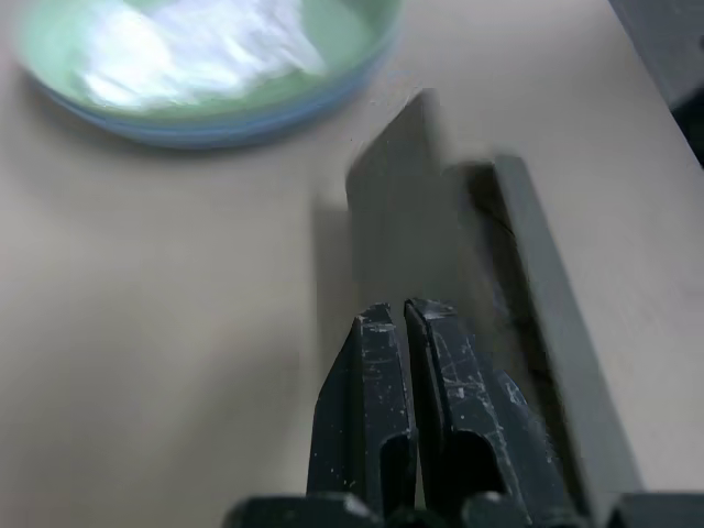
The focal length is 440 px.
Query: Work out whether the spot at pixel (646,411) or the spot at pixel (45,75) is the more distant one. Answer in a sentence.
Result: My answer is the spot at pixel (45,75).
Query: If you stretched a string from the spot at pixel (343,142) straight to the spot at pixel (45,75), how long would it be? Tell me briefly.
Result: Estimated: 0.142 meters.
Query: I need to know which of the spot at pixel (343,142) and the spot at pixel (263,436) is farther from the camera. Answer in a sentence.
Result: The farther one is the spot at pixel (343,142).
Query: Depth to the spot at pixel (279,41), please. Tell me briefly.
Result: 0.235 meters or so.
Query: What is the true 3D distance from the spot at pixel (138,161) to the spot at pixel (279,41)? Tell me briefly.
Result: Approximately 0.102 meters.
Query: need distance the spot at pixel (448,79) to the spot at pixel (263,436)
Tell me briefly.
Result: Estimated: 0.192 meters.
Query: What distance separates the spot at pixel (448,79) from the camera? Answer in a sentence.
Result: The camera is 0.225 meters from the spot at pixel (448,79).
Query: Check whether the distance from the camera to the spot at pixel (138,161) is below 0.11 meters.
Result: no
